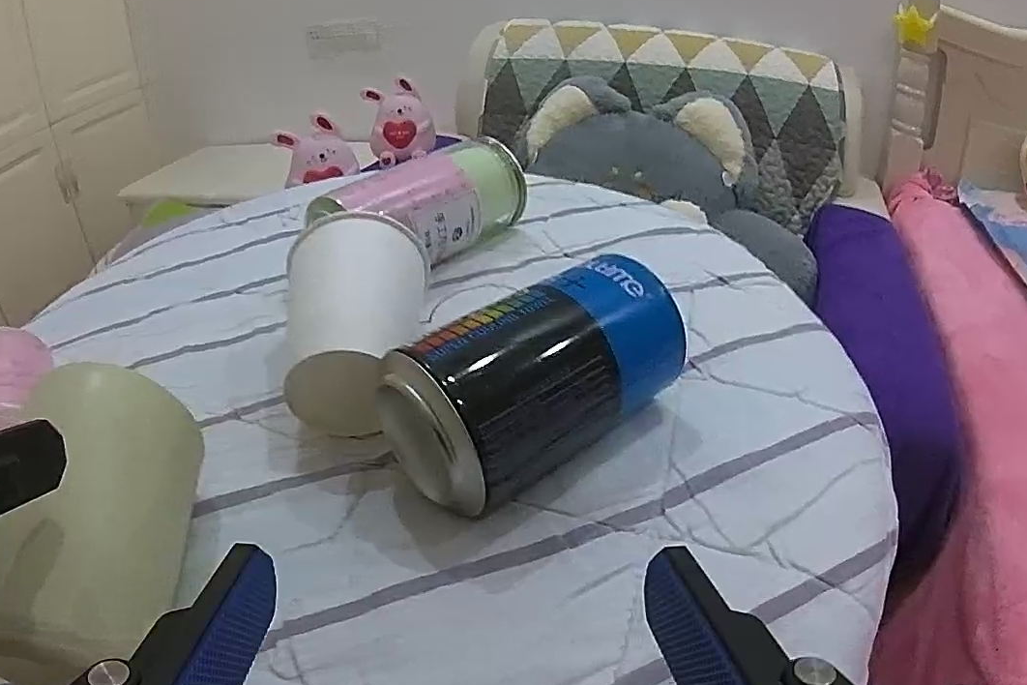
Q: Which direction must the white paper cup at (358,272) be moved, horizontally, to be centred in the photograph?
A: right
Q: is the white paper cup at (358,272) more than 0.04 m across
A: yep
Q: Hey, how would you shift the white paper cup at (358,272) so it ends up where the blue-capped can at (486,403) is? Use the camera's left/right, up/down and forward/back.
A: 0.05 m to the right, 0.06 m down and 0.06 m back
